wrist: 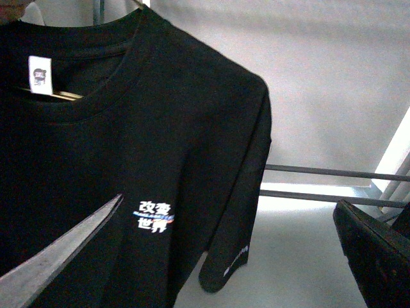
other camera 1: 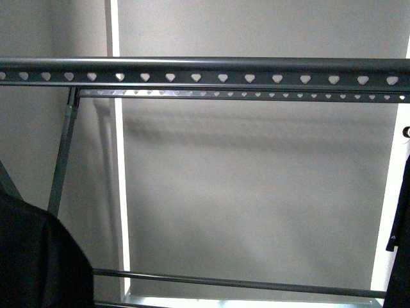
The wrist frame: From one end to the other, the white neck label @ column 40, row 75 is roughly 3.2 centimetres.
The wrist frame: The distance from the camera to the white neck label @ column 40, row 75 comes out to 23.0 centimetres.
